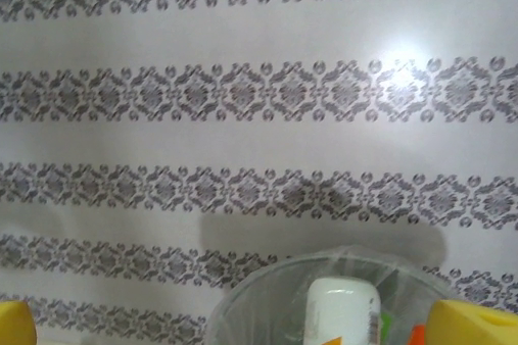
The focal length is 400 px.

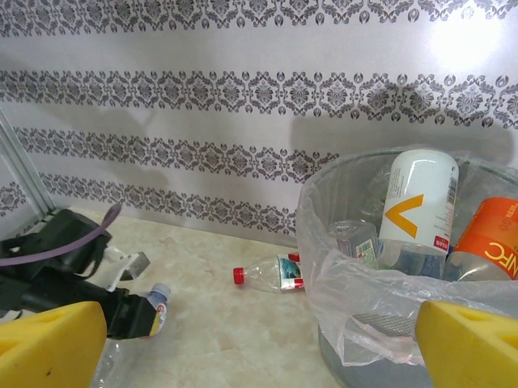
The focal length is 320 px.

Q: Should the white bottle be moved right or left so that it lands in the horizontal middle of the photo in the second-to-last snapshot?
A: left
